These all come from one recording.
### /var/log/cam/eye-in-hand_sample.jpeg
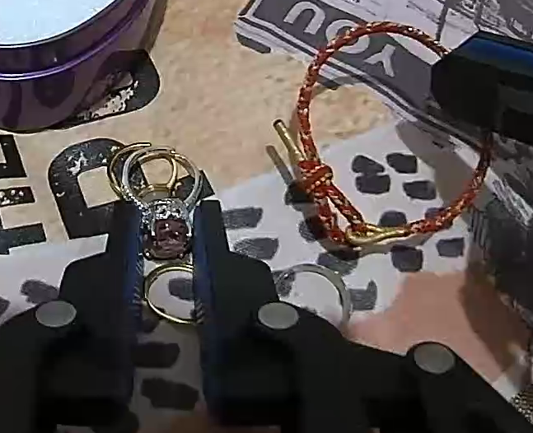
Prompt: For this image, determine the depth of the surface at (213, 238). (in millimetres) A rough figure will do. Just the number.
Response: 109

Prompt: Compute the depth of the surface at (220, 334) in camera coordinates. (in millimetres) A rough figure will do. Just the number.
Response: 85

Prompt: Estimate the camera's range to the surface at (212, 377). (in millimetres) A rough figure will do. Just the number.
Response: 79

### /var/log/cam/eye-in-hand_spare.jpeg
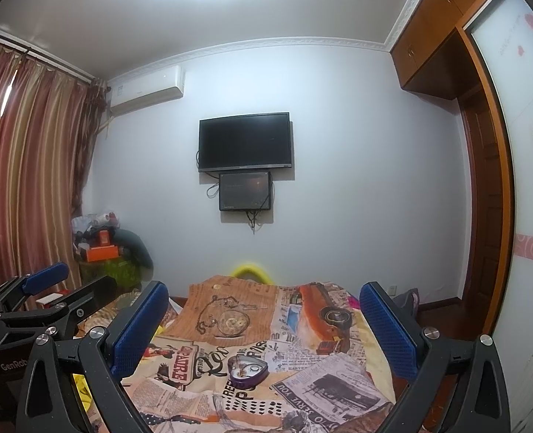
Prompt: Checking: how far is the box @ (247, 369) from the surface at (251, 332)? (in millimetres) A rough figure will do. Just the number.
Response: 304

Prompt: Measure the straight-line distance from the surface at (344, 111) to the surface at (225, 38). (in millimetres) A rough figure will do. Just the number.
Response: 1244

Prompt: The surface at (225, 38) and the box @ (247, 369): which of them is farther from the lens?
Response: surface at (225, 38)

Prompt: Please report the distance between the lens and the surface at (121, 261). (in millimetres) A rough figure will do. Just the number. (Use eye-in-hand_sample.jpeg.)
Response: 97

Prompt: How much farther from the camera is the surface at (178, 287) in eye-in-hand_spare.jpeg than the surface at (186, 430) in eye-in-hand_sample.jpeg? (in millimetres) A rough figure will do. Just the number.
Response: 1739

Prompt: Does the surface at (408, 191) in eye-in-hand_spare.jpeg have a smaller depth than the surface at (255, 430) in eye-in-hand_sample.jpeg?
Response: no

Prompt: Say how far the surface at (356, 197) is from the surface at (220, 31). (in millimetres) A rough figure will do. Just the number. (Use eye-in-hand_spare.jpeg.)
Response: 1816

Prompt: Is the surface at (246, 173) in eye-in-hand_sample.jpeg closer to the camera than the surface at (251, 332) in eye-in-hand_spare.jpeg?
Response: yes

